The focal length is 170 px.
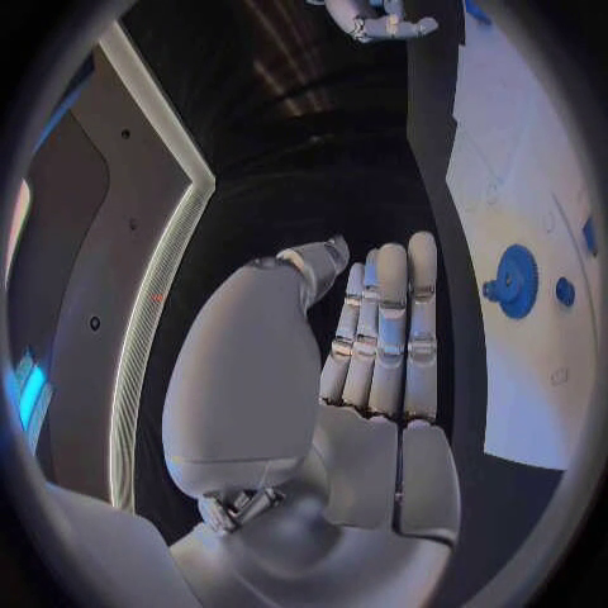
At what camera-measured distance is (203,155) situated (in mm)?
1155

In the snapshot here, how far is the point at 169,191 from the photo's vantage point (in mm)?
1064

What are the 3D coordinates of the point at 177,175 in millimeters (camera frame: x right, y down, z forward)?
(-1137, -904, 1091)

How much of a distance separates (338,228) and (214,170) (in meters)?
1.38

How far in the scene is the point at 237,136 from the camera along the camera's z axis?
3.333 ft

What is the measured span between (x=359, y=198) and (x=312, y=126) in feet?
1.91

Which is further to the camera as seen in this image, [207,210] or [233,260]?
[207,210]

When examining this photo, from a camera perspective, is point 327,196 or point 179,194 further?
point 179,194

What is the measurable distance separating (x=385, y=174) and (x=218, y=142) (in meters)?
1.30

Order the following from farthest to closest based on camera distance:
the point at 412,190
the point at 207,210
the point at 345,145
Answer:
the point at 207,210 → the point at 345,145 → the point at 412,190

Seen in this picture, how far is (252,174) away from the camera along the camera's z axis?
1.15m

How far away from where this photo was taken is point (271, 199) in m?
0.96

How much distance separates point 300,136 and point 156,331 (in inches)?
60.56

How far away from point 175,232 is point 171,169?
460mm

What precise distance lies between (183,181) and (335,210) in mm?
1425

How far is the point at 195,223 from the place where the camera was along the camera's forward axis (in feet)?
4.11

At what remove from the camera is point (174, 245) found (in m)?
1.11

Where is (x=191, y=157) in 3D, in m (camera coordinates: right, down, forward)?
(-1.021, -1.037, 1.103)

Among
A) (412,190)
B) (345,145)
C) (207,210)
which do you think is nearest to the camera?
(412,190)

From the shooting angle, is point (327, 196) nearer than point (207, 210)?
Yes

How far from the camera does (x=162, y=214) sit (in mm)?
1073

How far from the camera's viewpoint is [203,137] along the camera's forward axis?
102.0 centimetres

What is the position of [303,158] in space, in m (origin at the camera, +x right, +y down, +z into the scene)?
(-0.020, -0.763, 0.977)
